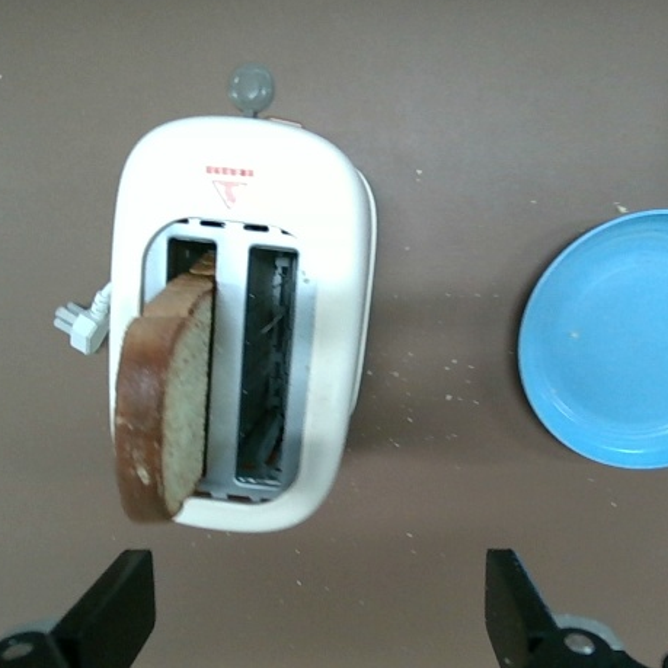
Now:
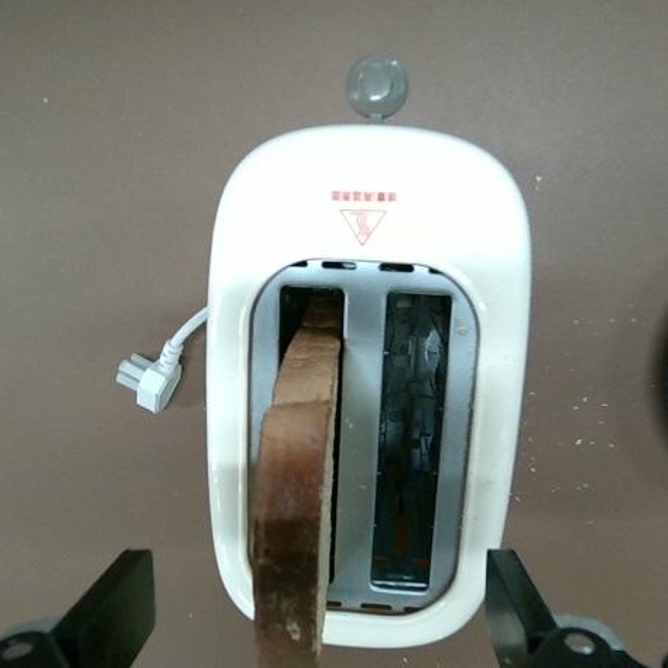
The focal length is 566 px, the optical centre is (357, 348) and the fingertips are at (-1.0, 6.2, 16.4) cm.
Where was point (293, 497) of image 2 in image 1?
[144, 376]
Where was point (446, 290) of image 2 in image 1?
[293, 247]
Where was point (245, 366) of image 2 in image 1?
[138, 299]
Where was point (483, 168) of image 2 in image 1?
[324, 156]
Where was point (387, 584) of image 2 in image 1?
[249, 481]
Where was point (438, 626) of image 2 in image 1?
[285, 514]
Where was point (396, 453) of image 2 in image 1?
[258, 377]
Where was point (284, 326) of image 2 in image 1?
[171, 270]
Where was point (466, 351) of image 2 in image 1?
[308, 296]
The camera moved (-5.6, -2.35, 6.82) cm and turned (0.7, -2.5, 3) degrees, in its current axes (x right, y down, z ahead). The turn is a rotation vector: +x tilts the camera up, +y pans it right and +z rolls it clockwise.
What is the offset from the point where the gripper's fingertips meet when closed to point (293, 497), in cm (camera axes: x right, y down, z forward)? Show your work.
Match in image 1: (144, 376)
Lens distortion: small
Corrected for the turn = (144, 376) rotated by (-0.7, 2.5, -3) degrees = (173, 393)
Shift in x = 173 - 293 = -120 px
Pixels from centre = 173 - 357 = -184 px
Depth = (focal length * move right - pixels from centre * move ahead) / shift = (566 * (-5.6) - (-184) * 6.82) / (-120) = (-3169.6 - (-1254.88)) / (-120) = -1914.72 / (-120) = 16.0 cm
Right of the camera = (x - centre x) * depth / focal length = (293 - 357) * 16.0 / 566 = -1.8 cm
Down from the camera = (y - centre y) * depth / focal length = (497 - 348) * 16.0 / 566 = 4.2 cm
From the fingertips = (right, down, depth) - fingertips = (-1.8, 4.2, 16.0) - (-1.0, 6.2, 16.4) = (-0.8, -2.0, -0.4) cm
Would the fingertips close on that exact spot? no
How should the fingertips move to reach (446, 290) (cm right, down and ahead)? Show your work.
Match in image 1: (293, 247)
Lens distortion: small
Corrected for the turn = (293, 247) rotated by (-0.7, 2.5, -3) degrees = (313, 257)
Shift in x = 313 - 446 = -133 px
Pixels from centre = 313 - 357 = -44 px
Depth = (focal length * move right - pixels from centre * move ahead) / shift = (566 * (-5.6) - (-44) * 6.82) / (-133) = (-3169.6 - (-300.08)) / (-133) = -2869.52 / (-133) = 21.6 cm
Right of the camera = (x - centre x) * depth / focal length = (446 - 357) * 21.6 / 566 = 3.4 cm
Down from the camera = (y - centre y) * depth / focal length = (290 - 348) * 21.6 / 566 = -2.2 cm
From the fingertips = (right, down, depth) - fingertips = (3.4, -2.2, 21.6) - (-1.0, 6.2, 16.4) = (4.4, -8.4, 5.2) cm
Would the fingertips close on that exact spot? no
